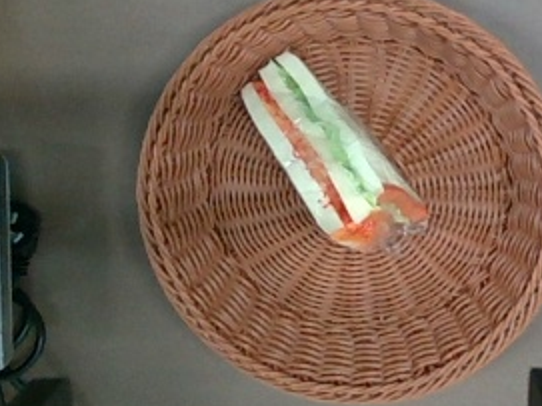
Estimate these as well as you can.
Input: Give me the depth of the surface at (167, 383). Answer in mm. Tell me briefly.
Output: The range from the camera to the surface at (167, 383) is 659 mm.
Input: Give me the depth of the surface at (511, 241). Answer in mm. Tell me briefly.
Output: The range from the camera to the surface at (511, 241) is 545 mm.
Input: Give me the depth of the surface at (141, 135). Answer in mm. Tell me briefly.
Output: The range from the camera to the surface at (141, 135) is 603 mm.
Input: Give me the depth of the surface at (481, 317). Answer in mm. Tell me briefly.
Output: The range from the camera to the surface at (481, 317) is 550 mm.
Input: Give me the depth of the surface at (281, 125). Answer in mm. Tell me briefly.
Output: The range from the camera to the surface at (281, 125) is 504 mm.
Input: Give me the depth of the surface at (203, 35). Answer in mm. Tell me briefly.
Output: The range from the camera to the surface at (203, 35) is 571 mm.
